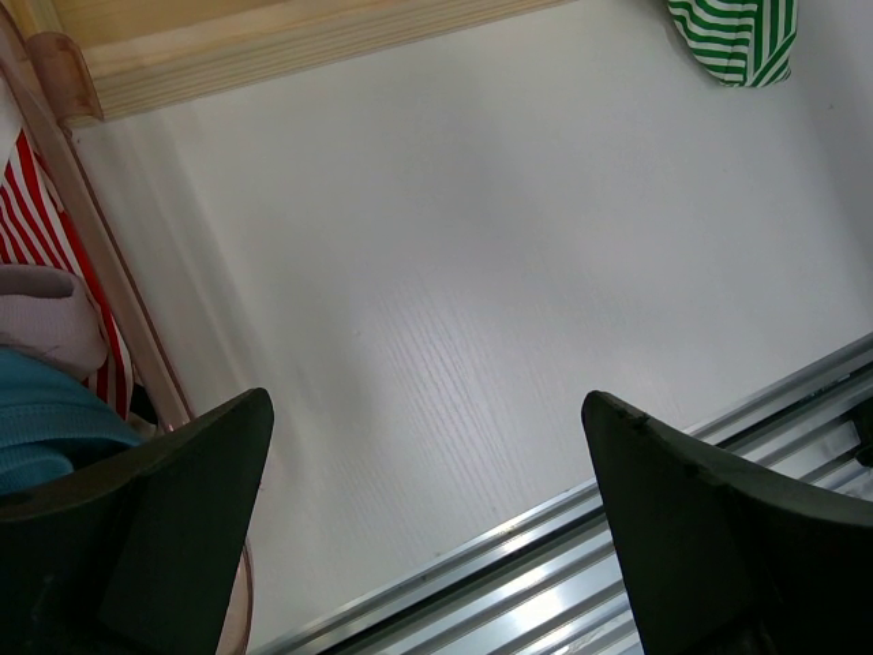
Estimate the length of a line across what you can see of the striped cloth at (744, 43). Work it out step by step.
Actual size ≈ 7.9 cm
Endpoints: (689, 43), (791, 43)
Apparent size = 791 - 689 = 102 px
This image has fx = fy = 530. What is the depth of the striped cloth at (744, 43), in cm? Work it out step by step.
Depth = focal length * actual size / apparent size = 530 * 7.9 / 102 = 41.0 cm
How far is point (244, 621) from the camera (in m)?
0.238
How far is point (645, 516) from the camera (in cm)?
10.7
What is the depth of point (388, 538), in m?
0.358
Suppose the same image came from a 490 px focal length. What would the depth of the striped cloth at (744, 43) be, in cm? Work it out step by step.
Depth = focal length * actual size / apparent size = 490 * 7.9 / 102 = 38.0 cm
